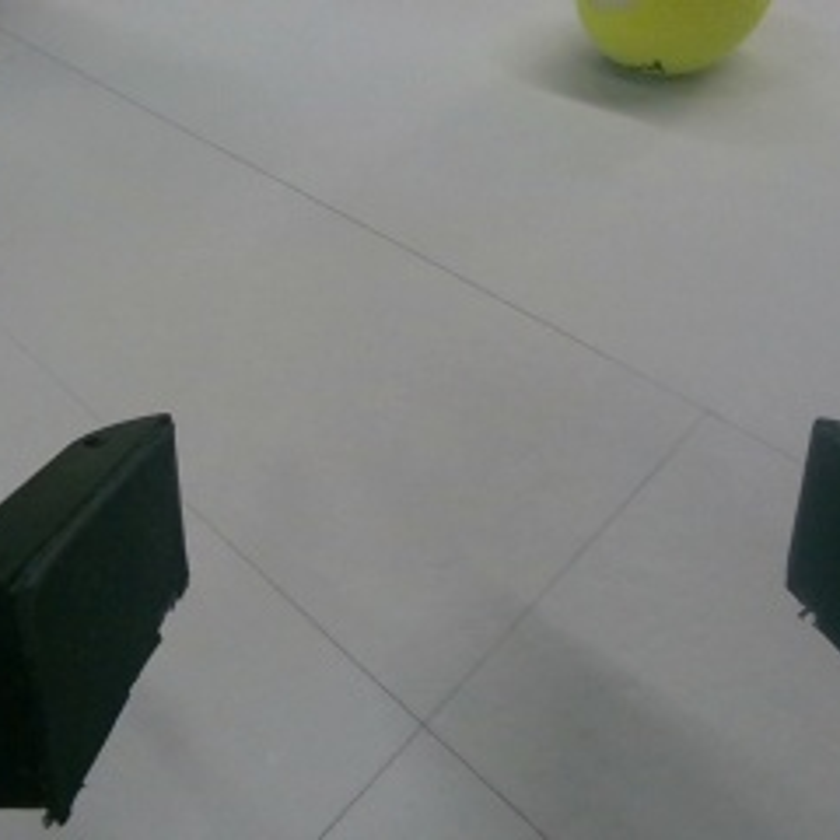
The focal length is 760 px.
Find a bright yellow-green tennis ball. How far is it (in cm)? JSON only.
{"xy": [666, 36], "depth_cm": 24.0}
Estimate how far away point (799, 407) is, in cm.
17.0
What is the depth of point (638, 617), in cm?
14.0
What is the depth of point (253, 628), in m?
0.143
